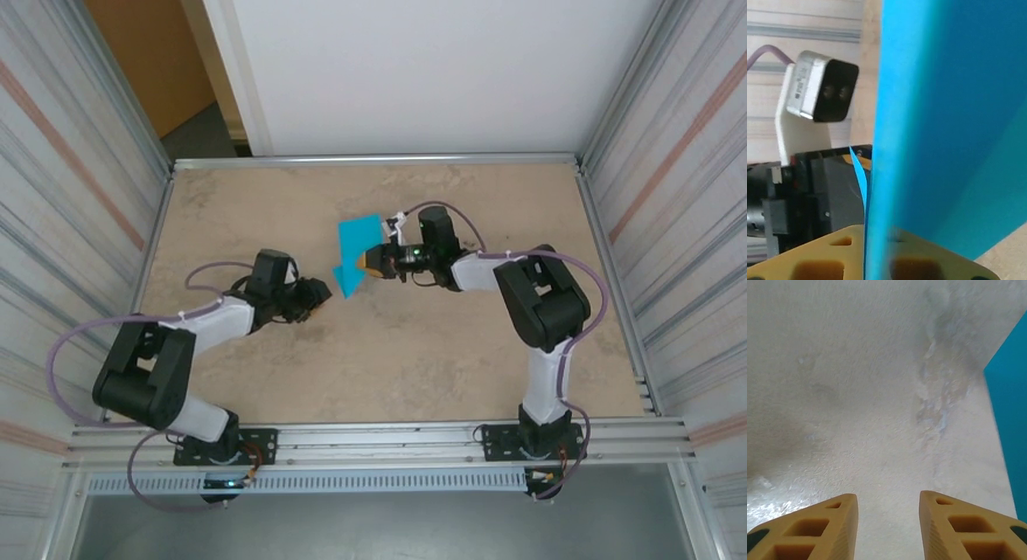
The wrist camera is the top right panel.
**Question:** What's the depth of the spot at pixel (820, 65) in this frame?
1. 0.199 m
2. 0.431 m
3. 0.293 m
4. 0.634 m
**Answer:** 1.

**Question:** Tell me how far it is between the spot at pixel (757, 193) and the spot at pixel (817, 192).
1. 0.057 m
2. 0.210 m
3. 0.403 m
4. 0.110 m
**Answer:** 1.

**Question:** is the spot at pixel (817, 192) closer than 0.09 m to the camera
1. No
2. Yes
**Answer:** 1.

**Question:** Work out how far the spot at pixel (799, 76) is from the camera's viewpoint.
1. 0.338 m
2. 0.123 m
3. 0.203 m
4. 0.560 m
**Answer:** 3.

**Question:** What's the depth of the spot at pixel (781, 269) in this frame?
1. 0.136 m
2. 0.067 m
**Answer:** 2.

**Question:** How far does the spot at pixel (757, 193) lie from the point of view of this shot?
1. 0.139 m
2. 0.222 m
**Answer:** 2.

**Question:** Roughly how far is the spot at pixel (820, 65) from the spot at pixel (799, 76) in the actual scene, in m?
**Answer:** 0.016 m.

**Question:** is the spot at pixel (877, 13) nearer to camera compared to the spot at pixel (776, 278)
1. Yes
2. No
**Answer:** 2.

